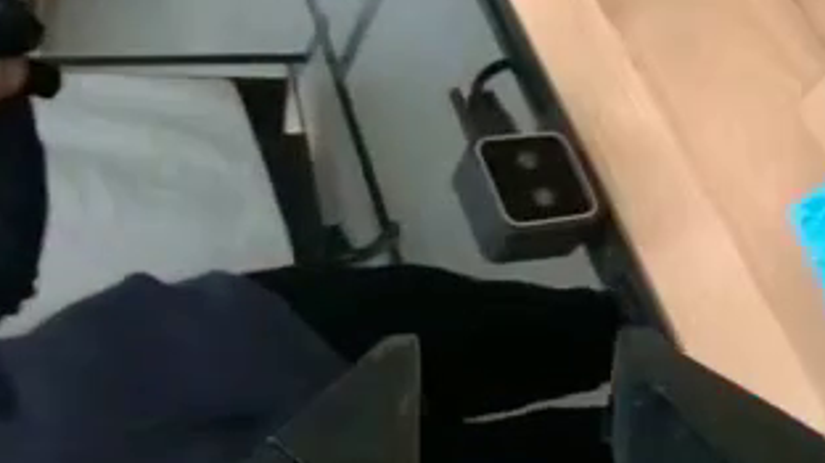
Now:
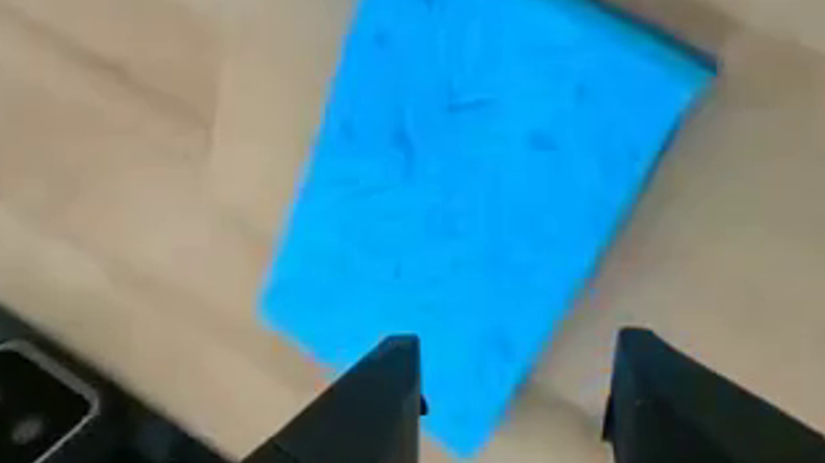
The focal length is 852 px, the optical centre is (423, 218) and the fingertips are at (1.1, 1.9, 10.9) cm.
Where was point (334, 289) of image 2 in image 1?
out of view
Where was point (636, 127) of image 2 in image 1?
out of view
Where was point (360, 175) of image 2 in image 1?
out of view
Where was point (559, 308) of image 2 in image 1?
out of view
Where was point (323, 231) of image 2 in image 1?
out of view
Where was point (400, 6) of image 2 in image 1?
out of view
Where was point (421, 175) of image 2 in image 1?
out of view
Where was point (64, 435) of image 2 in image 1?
[565, 216]
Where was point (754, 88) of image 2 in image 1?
out of view
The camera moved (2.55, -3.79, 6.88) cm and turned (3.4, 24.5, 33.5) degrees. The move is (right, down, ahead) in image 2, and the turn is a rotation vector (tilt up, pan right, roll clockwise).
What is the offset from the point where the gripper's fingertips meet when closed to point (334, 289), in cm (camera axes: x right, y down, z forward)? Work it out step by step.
In image 1: out of view, so can't triangulate
Depth: about 19.3 cm
Right of the camera = (x - centre x) * depth / focal length = (334 - 423) * 19.3 / 852 = -2.0 cm
Down from the camera = (y - centre y) * depth / focal length = (289 - 218) * 19.3 / 852 = 1.6 cm
Offset = (right, down, depth) - fingertips = (-2.0, 1.6, 19.3) - (1.1, 1.9, 10.9) = (-3.1, -0.3, 8.4) cm
Between the fingers? no
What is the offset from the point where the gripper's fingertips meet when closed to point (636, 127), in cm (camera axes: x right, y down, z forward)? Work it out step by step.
In image 1: out of view, so can't triangulate
Depth: about 14.3 cm
Right of the camera = (x - centre x) * depth / focal length = (636 - 423) * 14.3 / 852 = 3.6 cm
Down from the camera = (y - centre y) * depth / focal length = (127 - 218) * 14.3 / 852 = -1.5 cm
Offset = (right, down, depth) - fingertips = (3.6, -1.5, 14.3) - (1.1, 1.9, 10.9) = (2.5, -3.4, 3.4) cm
Between the fingers? no
